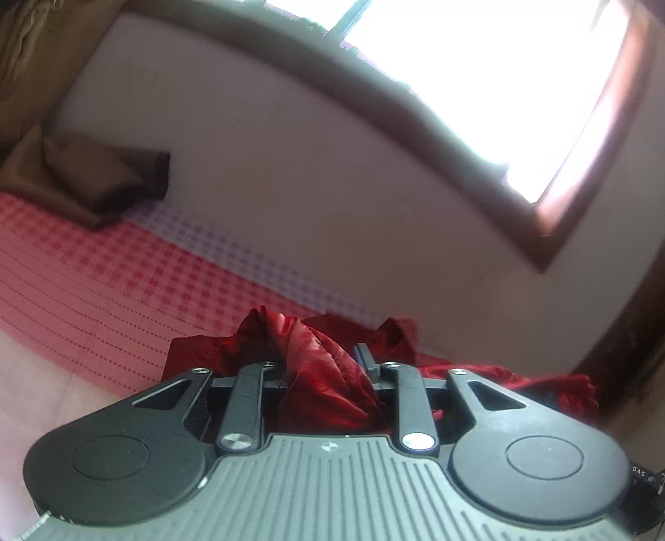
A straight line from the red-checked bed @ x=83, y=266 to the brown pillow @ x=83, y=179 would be 7 inches long.
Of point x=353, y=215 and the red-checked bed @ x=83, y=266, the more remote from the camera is point x=353, y=215.
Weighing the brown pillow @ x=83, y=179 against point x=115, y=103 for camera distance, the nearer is the brown pillow @ x=83, y=179.
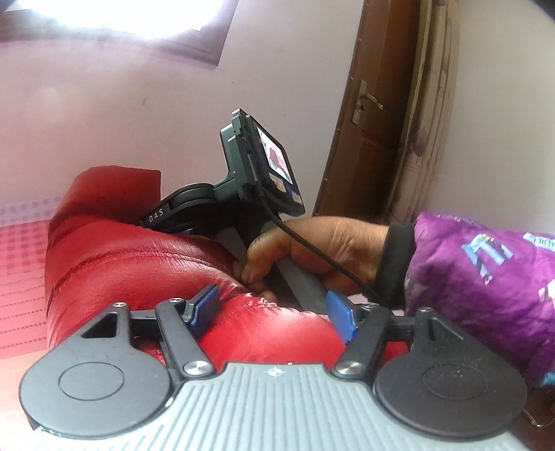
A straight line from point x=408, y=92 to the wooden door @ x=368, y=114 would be 18 inches long.
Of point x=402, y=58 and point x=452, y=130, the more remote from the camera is point x=452, y=130.
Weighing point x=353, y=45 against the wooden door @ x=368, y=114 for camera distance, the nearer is point x=353, y=45.
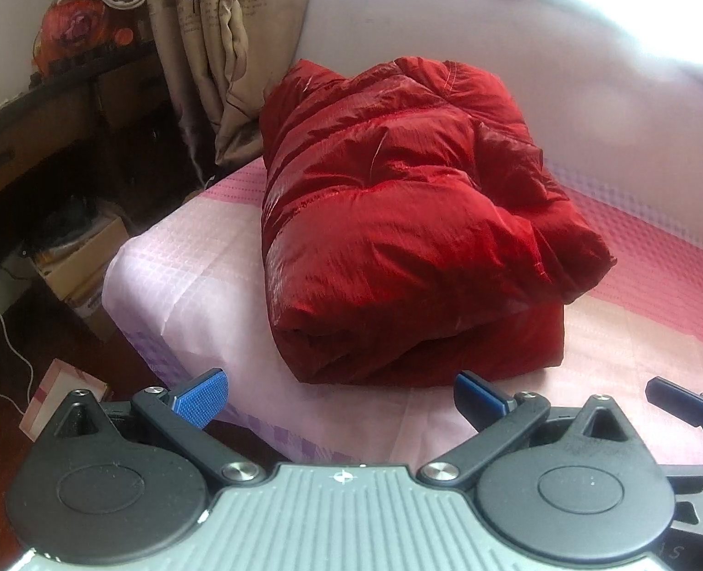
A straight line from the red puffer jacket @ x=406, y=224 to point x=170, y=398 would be 7 inches long.
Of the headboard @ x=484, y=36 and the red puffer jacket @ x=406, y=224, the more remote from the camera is the headboard.
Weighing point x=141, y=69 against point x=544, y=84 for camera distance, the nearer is point x=544, y=84.
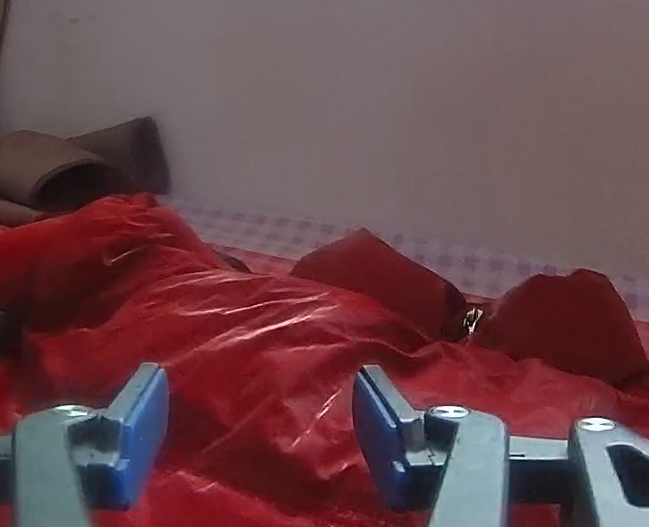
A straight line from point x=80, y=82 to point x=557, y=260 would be 25 inches long.
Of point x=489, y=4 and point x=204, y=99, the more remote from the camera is point x=204, y=99.
